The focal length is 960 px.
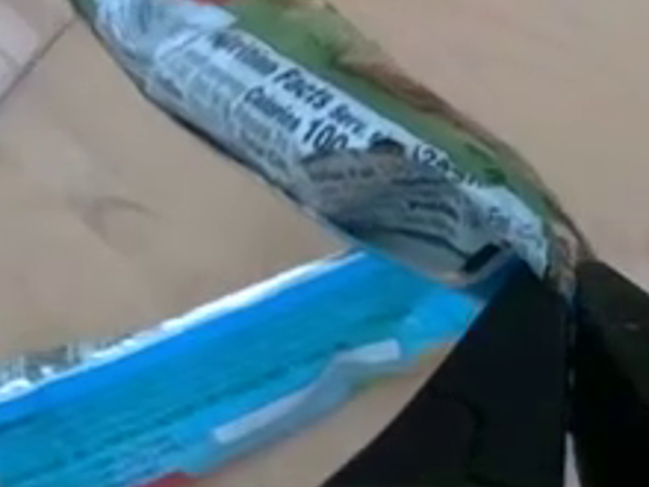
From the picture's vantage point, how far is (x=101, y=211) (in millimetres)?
250

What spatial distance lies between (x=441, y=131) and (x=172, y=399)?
0.120 metres

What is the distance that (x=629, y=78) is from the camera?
9.63 inches

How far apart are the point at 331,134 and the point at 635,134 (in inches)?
5.88

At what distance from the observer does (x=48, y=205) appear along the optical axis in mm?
252

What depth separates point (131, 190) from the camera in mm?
250

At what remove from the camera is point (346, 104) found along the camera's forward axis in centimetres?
11.7

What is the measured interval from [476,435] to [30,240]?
20.1 cm

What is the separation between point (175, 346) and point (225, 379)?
1.3cm

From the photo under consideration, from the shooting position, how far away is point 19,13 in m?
0.268

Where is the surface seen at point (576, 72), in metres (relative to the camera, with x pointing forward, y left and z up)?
(0.247, -0.068, 0.045)

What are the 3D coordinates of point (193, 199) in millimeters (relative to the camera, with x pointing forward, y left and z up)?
(248, 32, 12)

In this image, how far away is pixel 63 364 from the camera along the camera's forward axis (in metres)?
0.225

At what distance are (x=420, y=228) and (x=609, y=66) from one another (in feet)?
0.504

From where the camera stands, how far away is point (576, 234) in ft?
0.772

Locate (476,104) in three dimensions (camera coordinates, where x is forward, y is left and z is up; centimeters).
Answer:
(24.7, -4.0, 3.6)

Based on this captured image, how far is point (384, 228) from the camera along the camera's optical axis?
11.7 centimetres

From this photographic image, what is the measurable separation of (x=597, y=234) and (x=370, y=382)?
67 mm
